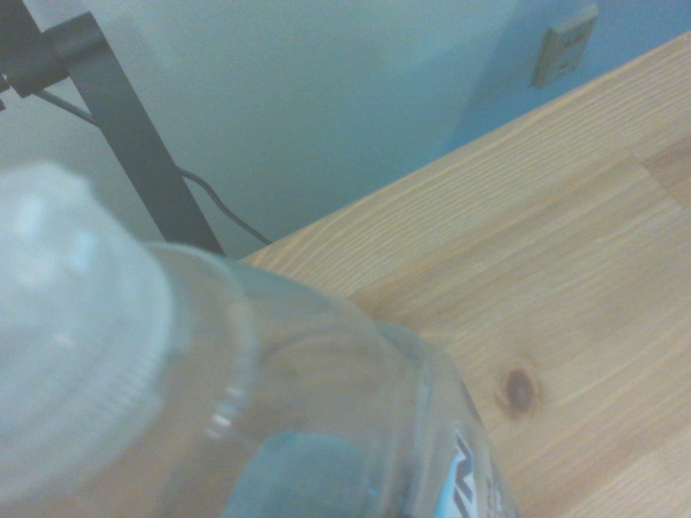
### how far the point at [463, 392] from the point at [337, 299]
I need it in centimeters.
7.1 cm

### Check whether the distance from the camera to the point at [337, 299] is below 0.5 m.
yes

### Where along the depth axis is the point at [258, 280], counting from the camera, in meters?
0.314 m

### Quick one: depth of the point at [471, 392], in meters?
0.288 m

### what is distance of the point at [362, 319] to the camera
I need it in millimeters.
300 mm

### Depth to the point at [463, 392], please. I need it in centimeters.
28.0 cm

